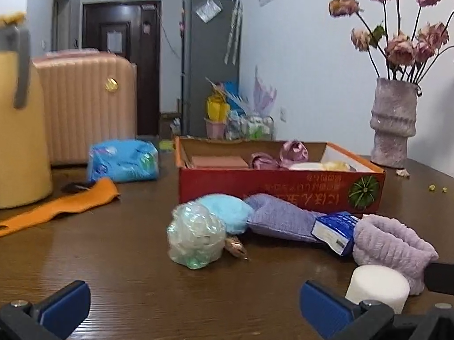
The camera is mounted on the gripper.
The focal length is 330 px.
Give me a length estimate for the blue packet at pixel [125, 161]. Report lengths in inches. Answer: 5.0
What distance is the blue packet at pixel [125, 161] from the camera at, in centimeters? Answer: 58.2
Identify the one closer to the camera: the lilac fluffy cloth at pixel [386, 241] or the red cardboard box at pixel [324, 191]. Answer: lilac fluffy cloth
